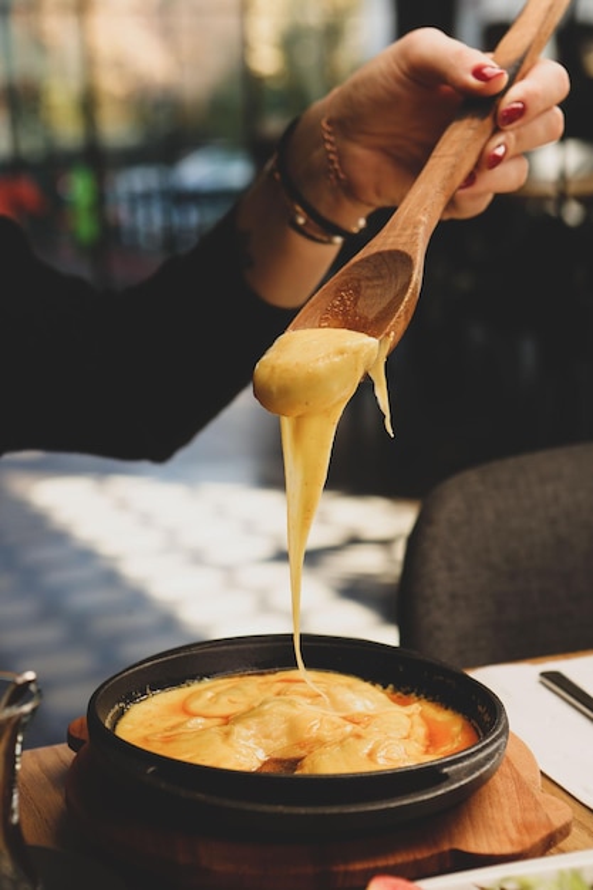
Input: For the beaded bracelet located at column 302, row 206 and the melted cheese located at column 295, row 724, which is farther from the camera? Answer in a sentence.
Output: In terms of distance to the camera, between the beaded bracelet located at column 302, row 206 and the melted cheese located at column 295, row 724 the larger belongs to the beaded bracelet.
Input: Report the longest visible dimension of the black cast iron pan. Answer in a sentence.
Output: Along its longest axis, the black cast iron pan measures 17.7cm.
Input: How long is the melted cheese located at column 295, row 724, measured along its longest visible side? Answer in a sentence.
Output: Along its longest axis, the melted cheese located at column 295, row 724 measures 16.4cm.
